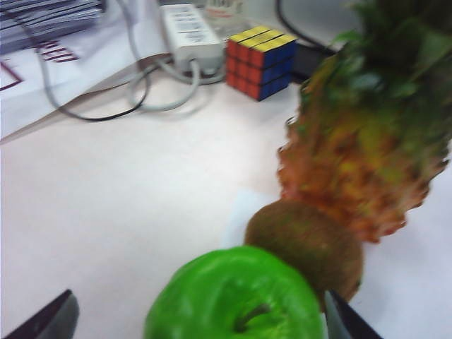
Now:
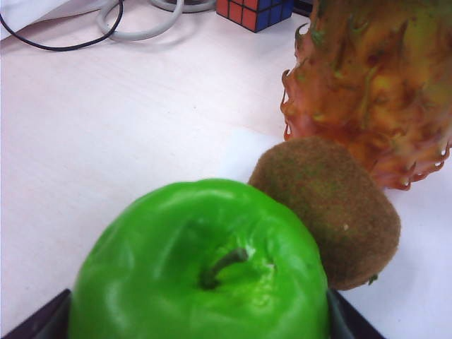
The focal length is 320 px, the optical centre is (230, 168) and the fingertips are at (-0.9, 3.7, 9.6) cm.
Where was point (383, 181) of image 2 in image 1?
[357, 236]
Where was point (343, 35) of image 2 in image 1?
[317, 133]
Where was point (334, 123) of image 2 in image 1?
[316, 192]
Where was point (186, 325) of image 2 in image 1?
out of view
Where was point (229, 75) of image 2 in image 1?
[236, 140]
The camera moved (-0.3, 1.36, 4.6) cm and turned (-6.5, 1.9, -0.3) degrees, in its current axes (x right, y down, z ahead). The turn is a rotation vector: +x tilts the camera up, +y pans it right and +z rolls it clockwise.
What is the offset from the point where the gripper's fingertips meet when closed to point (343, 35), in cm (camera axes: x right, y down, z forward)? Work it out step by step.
Match in image 1: (317, 133)
Lens distortion: small
With the camera's turn undone = (317, 133) rotated by (6.5, -1.9, 0.3) degrees = (308, 97)
Shift in y = 97 - 35 = 62 px
Pixels from centre = 97 - 168 = -71 px
Depth = (focal length * move down - pixels from centre * move ahead) / shift = (320 * 1.36 - (-71) * 4.6) / 62 = (435.2 - (-326.6)) / 62 = 761.8 / 62 = 12.3 cm
Right of the camera = (x - centre x) * depth / focal length = (343 - 230) * 12.3 / 320 = 4.3 cm
Down from the camera = (y - centre y) * depth / focal length = (35 - 168) * 12.3 / 320 = -5.1 cm
Offset = (right, down, depth) - fingertips = (4.3, -5.1, 12.3) - (-0.9, 3.7, 9.6) = (5.2, -8.8, 2.7) cm
Between the fingers? no
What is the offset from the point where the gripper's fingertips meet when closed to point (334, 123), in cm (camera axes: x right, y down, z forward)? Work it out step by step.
Match in image 1: (316, 192)
Lens distortion: small
With the camera's turn undone = (316, 192) rotated by (6.5, -1.9, 0.3) degrees = (305, 156)
Shift in y = 156 - 123 = 33 px
Pixels from centre = 156 - 168 = -12 px
Depth = (focal length * move down - pixels from centre * move ahead) / shift = (320 * 1.36 - (-12) * 4.6) / 33 = (435.2 - (-55.2)) / 33 = 490.4 / 33 = 14.9 cm
Right of the camera = (x - centre x) * depth / focal length = (334 - 230) * 14.9 / 320 = 4.8 cm
Down from the camera = (y - centre y) * depth / focal length = (123 - 168) * 14.9 / 320 = -2.1 cm
Offset = (right, down, depth) - fingertips = (4.8, -2.1, 14.9) - (-0.9, 3.7, 9.6) = (5.7, -5.8, 5.3) cm
Between the fingers? no
